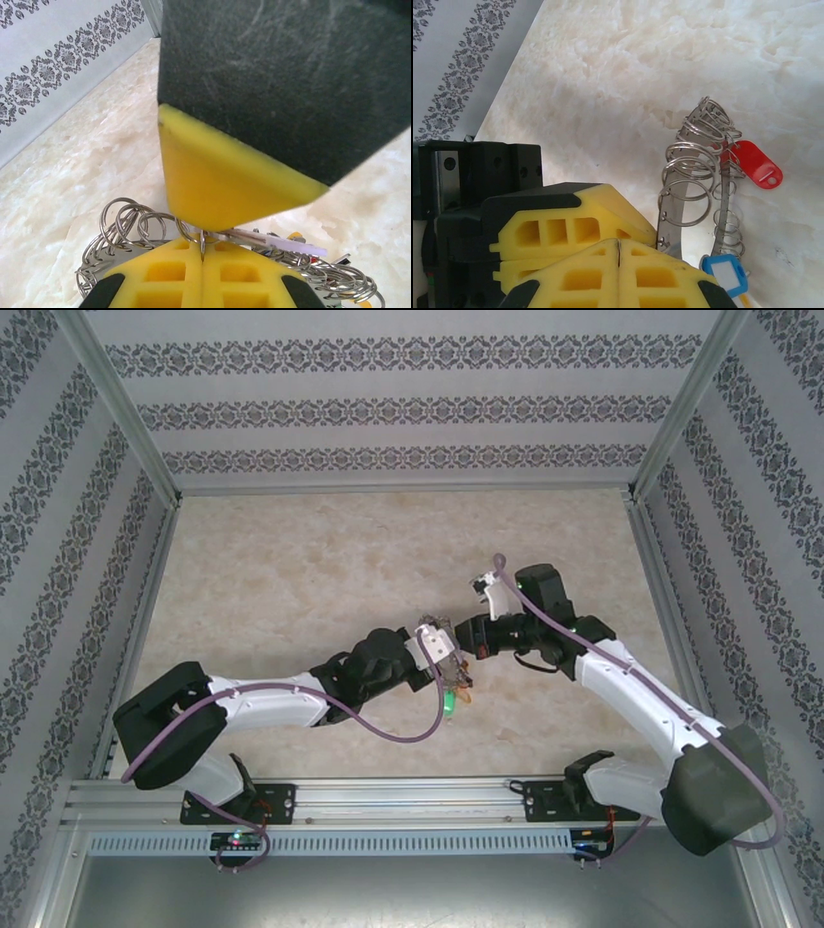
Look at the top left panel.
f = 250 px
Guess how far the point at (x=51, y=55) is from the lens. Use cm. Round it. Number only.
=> 53
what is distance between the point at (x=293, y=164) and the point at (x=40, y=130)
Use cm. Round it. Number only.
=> 59
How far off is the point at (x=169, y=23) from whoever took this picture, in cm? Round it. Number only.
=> 4
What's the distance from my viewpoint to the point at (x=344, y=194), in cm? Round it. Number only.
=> 24
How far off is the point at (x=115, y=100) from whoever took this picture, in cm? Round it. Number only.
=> 51
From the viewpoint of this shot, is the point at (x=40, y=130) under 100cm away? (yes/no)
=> yes
